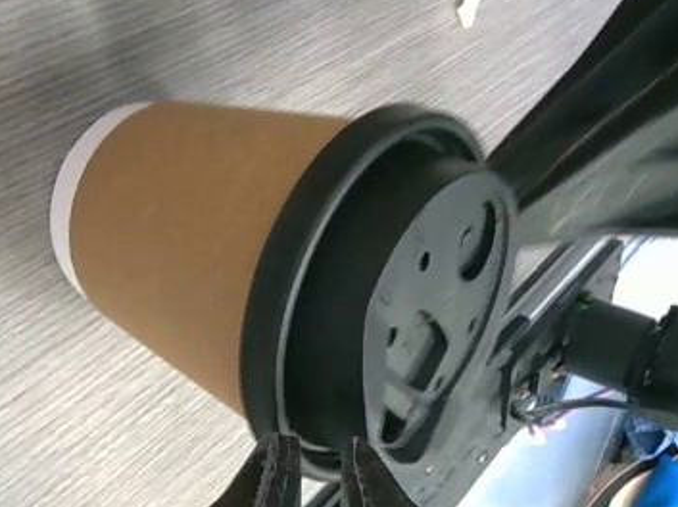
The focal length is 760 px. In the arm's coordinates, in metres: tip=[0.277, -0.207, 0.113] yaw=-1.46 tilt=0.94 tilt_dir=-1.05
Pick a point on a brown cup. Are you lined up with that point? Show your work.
Brown cup: at (171, 191)
Where the gripper would land if lowered straight down: (212, 399)
Offset right in the picture ≈ 0.015 m (measured in the arm's xy plane; from this camera angle, the point appears left of the landing spot)
Offset up in the picture ≈ 0.038 m
Picture right, in the arm's axes = (cos(yaw), sin(yaw)) = (cos(-1.46), sin(-1.46)) = (0.111, -0.994)
Picture up, in the arm's axes = (-sin(yaw), cos(yaw)) = (0.994, 0.111)
Move = offset right × picture right + offset up × picture up = 0.015 × (0.111, -0.994) + 0.038 × (0.994, 0.111) = (0.039, -0.011) m
Target = tip + move = (0.277, -0.207) + (0.039, -0.011) = (0.316, -0.218) m
Distance to move = √(0.039² + (-0.011)²) = 0.041 m
Lined up (within 0.02 m)? 0.041 ≥ 0.02, so no
